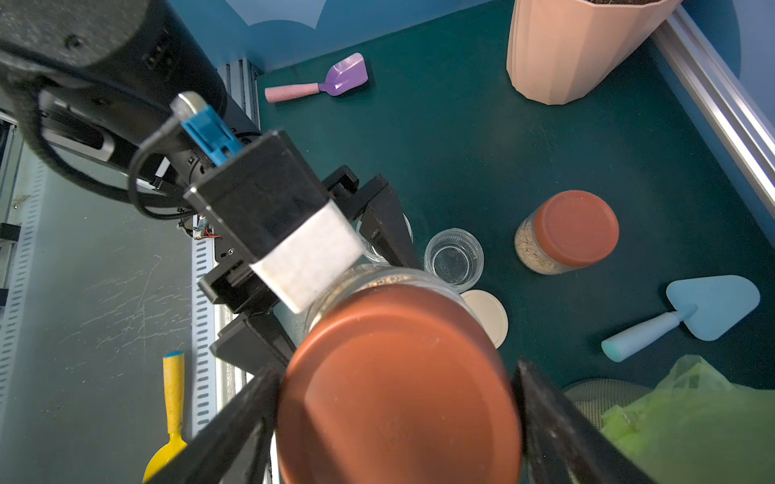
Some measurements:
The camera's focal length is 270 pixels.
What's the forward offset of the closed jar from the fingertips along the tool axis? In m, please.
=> 0.210
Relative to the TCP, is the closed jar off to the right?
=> Yes
